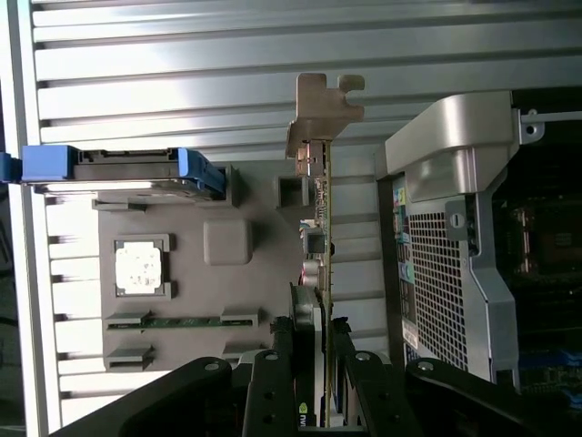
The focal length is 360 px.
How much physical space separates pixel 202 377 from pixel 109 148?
0.345 metres

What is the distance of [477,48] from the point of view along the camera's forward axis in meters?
0.372

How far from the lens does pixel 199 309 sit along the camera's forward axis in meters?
0.360

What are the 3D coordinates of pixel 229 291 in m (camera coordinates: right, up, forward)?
(-0.061, -0.069, 0.361)

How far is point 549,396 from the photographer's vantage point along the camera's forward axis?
35.1 centimetres

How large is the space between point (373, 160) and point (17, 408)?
150.8 cm

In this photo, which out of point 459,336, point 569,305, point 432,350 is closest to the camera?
point 459,336

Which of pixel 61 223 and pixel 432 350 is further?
pixel 61 223

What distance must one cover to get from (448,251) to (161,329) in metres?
0.256

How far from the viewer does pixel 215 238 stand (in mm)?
221

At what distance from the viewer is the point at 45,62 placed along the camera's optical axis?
0.369 meters

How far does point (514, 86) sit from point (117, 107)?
0.414 meters

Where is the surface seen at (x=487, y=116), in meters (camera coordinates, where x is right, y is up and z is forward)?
(0.111, 0.060, 0.199)

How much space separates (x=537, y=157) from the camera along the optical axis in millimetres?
348

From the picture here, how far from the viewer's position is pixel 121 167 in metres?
0.211

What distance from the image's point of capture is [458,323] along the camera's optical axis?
0.769 feet

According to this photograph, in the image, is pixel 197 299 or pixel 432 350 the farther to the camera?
pixel 197 299
